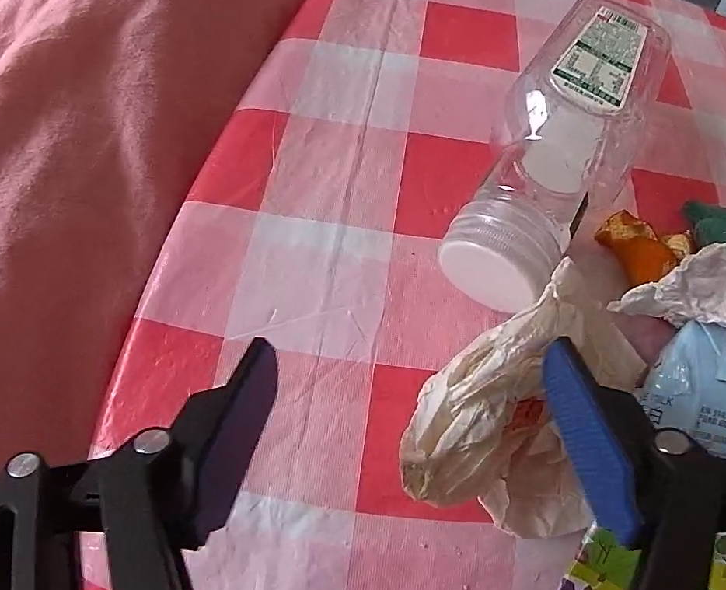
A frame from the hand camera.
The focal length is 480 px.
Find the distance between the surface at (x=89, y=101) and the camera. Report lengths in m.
0.186 m

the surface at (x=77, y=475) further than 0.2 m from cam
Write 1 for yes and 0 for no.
0

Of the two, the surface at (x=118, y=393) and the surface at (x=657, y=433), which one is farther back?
the surface at (x=118, y=393)

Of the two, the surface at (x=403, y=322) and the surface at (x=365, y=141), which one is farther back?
the surface at (x=365, y=141)

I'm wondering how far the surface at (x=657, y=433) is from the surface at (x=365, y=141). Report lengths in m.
0.175 m

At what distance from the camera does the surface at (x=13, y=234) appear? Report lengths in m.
0.156 m

